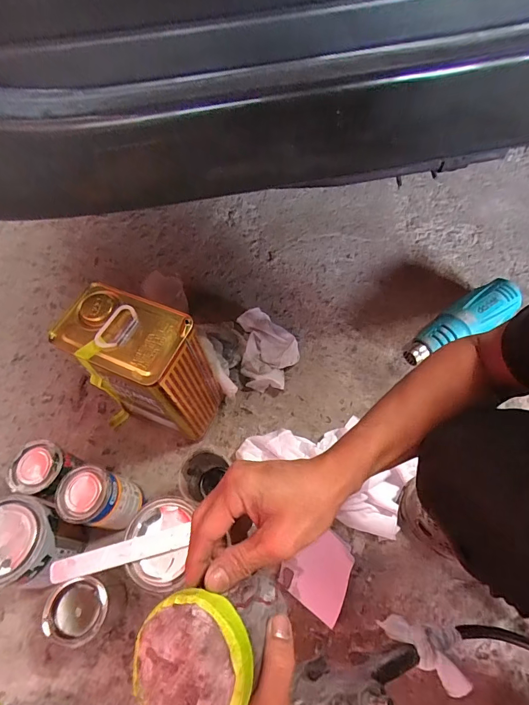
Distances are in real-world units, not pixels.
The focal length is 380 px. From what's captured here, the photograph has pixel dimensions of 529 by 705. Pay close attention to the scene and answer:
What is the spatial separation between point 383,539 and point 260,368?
1.122 ft

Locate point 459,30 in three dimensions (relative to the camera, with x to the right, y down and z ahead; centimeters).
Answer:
(18.9, -31.2, 36.3)

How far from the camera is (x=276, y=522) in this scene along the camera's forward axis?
264 millimetres

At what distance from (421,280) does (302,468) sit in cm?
63.3

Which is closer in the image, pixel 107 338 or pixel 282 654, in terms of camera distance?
pixel 282 654

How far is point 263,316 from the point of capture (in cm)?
73.2

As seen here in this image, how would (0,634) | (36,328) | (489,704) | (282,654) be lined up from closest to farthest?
(282,654) < (489,704) < (0,634) < (36,328)

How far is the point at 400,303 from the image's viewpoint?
0.772m

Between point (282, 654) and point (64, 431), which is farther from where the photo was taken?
point (64, 431)

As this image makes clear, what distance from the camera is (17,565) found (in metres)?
0.456

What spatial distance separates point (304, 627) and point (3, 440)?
0.579 meters

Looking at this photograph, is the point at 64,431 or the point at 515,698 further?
the point at 64,431

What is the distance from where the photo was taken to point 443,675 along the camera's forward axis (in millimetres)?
354

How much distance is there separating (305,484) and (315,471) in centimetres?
1.5

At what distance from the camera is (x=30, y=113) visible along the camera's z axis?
351mm

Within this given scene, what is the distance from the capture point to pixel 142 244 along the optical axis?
0.874 meters

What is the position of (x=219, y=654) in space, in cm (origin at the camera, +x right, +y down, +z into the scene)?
(-2.8, 18.7, 23.2)

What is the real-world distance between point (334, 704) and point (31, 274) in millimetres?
913

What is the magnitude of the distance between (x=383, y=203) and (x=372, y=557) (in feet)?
2.453

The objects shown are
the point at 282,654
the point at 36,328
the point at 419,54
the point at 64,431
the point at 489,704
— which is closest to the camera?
the point at 282,654

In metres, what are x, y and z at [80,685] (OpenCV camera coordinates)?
(-0.247, 0.447, 0.504)

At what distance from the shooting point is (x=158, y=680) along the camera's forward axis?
239 mm

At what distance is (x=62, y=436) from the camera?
0.665 m
